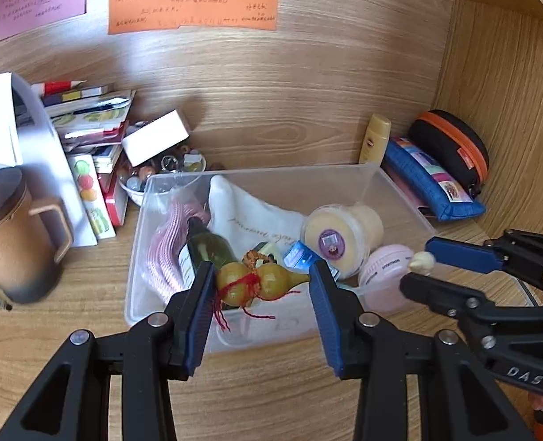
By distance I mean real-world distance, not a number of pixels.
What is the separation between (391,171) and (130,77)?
413 millimetres

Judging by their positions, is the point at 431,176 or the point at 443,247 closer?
the point at 443,247

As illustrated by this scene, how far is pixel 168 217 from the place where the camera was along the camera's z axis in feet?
0.73

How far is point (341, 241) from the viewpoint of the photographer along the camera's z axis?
23.1 cm

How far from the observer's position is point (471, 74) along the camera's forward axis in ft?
1.01

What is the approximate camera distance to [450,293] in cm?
12.2

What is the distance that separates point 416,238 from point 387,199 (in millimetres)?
63

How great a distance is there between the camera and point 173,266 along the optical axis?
18.9 centimetres

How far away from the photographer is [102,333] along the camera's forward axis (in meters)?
0.19

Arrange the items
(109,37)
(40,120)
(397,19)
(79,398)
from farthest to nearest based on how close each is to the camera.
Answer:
1. (397,19)
2. (109,37)
3. (40,120)
4. (79,398)

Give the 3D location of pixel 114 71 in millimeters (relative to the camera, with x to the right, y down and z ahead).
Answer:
(-193, -178, 255)

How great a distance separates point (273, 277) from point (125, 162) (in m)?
0.25

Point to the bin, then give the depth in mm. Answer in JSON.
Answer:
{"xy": [397, 188], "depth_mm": 269}

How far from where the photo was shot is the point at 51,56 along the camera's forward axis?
20.5 centimetres

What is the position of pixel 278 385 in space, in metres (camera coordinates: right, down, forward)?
(0.006, 0.130, 0.187)

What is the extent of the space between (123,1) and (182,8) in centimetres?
7.4

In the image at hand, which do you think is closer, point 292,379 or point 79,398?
point 79,398

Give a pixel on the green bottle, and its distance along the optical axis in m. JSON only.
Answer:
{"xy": [204, 252], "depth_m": 0.175}

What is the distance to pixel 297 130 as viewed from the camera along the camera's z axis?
38.8cm
